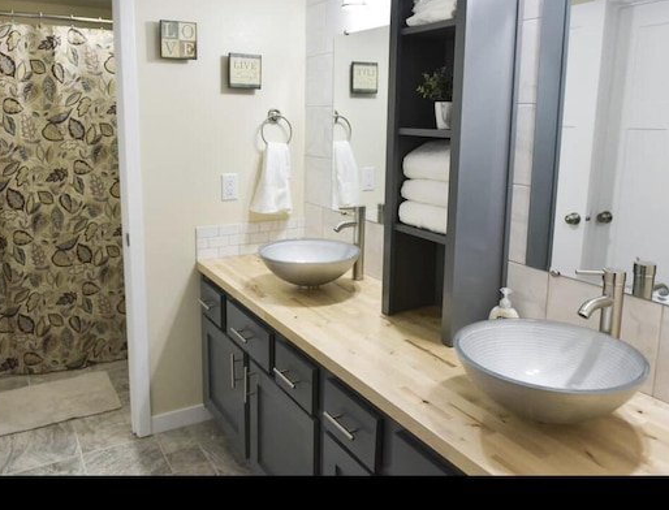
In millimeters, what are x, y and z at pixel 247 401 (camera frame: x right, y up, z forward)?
(-331, -560, 2311)

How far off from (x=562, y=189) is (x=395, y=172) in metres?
0.52

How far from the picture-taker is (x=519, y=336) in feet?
5.04

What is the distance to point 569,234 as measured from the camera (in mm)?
1612

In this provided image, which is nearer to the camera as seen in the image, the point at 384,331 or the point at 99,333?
the point at 384,331

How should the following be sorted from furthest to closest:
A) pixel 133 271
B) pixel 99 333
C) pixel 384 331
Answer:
pixel 99 333, pixel 133 271, pixel 384 331

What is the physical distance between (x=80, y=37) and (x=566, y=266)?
2.84m

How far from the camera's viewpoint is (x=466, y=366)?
1323mm

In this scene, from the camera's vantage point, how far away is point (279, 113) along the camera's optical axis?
2.77m

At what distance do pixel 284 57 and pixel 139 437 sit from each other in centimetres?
187

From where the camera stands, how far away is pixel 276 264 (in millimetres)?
2175

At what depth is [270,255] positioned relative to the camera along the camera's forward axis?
242cm

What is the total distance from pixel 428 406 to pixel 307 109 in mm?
1771

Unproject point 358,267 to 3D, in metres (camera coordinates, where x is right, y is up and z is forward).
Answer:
(0.10, -0.05, 2.41)

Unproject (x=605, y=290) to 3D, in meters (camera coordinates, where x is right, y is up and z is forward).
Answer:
(0.64, -0.08, 1.46)

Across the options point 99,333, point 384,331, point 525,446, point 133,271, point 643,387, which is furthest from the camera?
point 99,333

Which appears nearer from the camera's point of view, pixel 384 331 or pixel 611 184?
pixel 611 184

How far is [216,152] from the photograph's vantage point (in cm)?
267

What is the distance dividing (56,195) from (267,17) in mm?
1608

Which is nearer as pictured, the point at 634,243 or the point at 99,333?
the point at 634,243

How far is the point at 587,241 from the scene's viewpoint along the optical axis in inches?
61.5

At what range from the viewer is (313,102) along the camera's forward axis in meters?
2.76

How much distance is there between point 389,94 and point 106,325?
2.51 m
